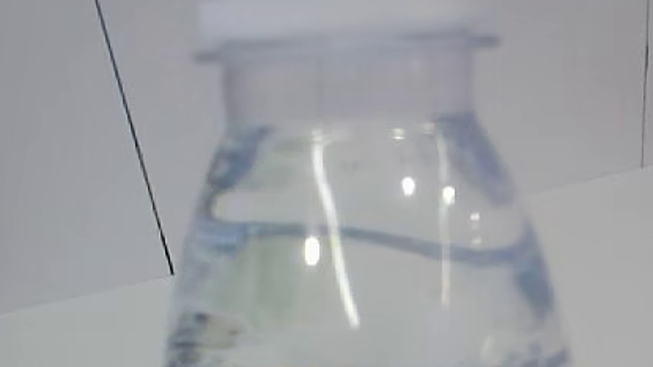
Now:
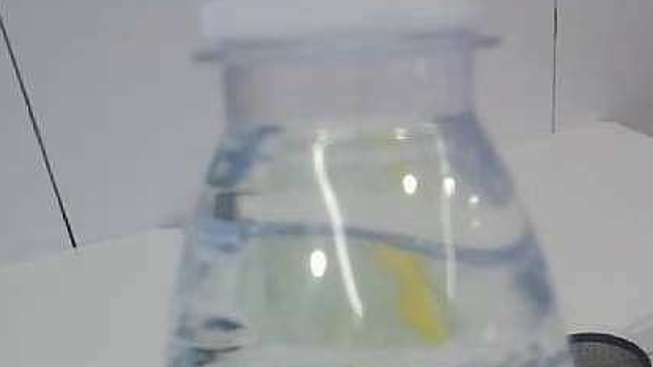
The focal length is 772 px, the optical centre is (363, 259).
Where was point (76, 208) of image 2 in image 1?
[173, 236]
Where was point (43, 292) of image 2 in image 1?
[140, 315]
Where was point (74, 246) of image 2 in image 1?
[170, 272]
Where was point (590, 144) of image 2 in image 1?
out of view
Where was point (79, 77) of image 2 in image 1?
[181, 114]
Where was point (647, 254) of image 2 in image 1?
out of view
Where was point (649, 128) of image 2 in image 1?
out of view
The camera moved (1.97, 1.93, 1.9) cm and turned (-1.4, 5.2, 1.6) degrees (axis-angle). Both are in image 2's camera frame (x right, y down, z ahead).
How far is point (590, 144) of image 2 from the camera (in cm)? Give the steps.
Same point in image 1: out of view, so can't triangulate
Estimated depth ≈ 125.8 cm
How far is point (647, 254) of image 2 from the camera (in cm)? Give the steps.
Same point in image 1: out of view, so can't triangulate
Estimated depth ≈ 93.2 cm
